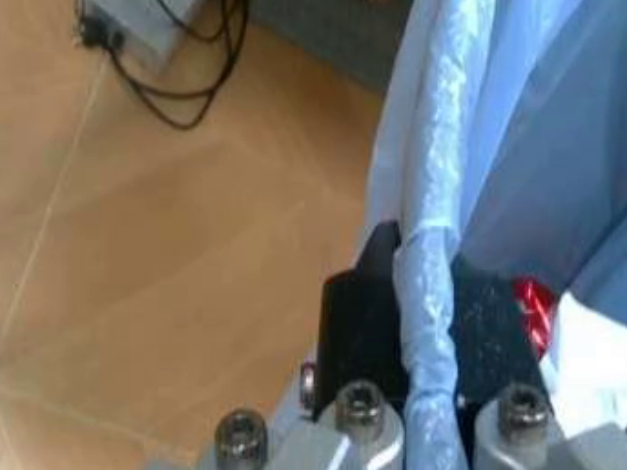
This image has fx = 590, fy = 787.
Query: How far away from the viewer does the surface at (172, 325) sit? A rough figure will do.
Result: Roughly 34 inches.
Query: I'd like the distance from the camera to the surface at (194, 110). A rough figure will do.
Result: Around 40 inches.
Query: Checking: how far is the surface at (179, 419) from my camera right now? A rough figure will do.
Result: The camera is 33 inches from the surface at (179, 419).
